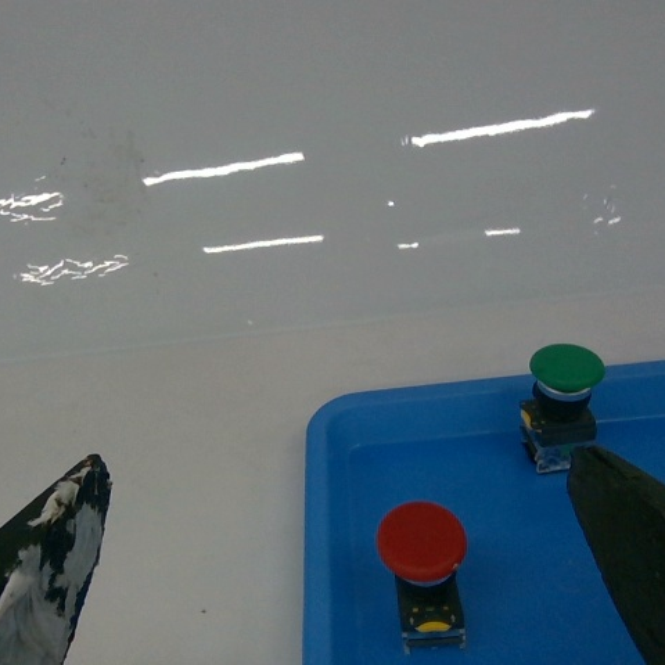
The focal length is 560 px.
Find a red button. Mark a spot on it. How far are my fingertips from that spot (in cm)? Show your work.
Where the fingertips would meet: pixel (340, 468), depth ~ 10.0 cm
Red button: pixel (421, 536), depth ~ 23.8 cm
Ahead = object depth - fingertip depth = 23.8 - 10.0 = 13.8 cm
Right of the fingertips ~ 4.7 cm
Down from the fingertips ~ 6.1 cm
Total distance = sqrt(ahead**2 + right**2 + down**2) = sqrt(13.8**2 + 4.7**2 + 6.1**2) = 15.8 cm
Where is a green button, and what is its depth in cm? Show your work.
Pixel: (568, 367)
Edges: (531, 367), (604, 367)
Apparent span = 604 - 531 = 73 px
True span ~ 3.8 cm
Depth = focal length * true span / apparent span = 560 * 3.8 / 73 = 29.2 cm
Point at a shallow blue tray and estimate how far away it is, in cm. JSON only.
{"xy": [384, 449], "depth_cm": 38.0}
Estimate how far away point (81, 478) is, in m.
0.088
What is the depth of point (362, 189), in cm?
51.3
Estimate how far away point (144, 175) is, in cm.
52.8
